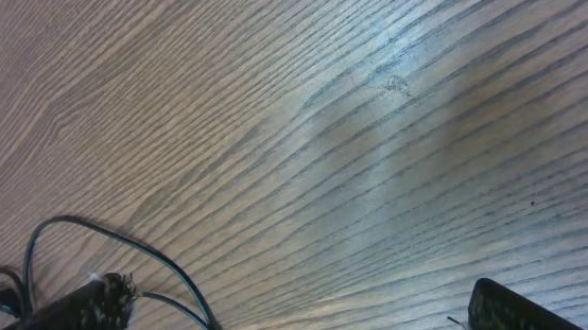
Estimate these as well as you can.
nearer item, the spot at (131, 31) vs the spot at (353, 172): spot at (353, 172)
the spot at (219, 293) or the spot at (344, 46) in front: spot at (344, 46)
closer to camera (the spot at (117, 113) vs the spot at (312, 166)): spot at (312, 166)
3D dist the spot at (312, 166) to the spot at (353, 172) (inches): 1.0
